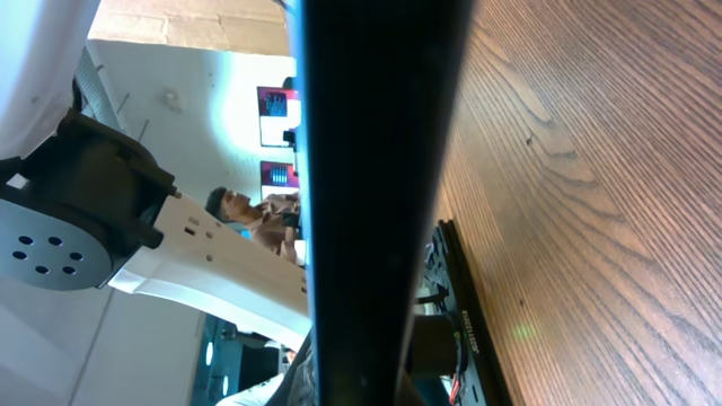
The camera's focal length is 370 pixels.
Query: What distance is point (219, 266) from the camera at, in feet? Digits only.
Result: 0.9
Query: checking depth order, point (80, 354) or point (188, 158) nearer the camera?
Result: point (80, 354)
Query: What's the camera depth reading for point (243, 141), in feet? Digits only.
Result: 13.0
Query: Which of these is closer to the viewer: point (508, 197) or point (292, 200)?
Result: point (508, 197)
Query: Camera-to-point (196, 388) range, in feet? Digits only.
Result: 12.1
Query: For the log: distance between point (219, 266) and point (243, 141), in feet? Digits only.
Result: 12.9
